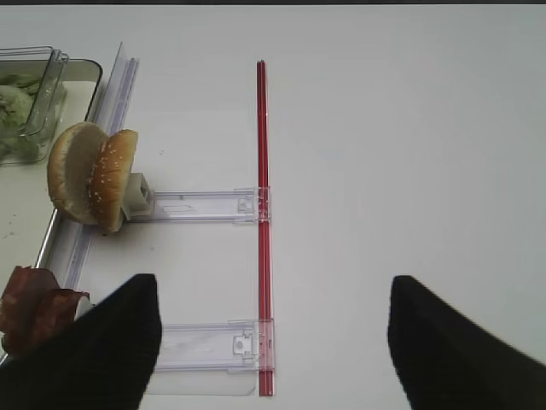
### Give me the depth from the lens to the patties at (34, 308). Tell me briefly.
I'd say 0.287 meters.

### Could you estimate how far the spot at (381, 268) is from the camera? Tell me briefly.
The depth is 0.371 meters.

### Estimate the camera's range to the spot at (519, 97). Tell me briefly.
0.503 meters or so.

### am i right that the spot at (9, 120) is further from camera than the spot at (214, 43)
No

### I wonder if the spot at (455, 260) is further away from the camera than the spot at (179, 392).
Yes

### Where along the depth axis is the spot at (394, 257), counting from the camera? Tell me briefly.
0.378 meters or so.

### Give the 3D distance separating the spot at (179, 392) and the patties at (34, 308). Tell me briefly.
Somewhere around 0.118 meters.

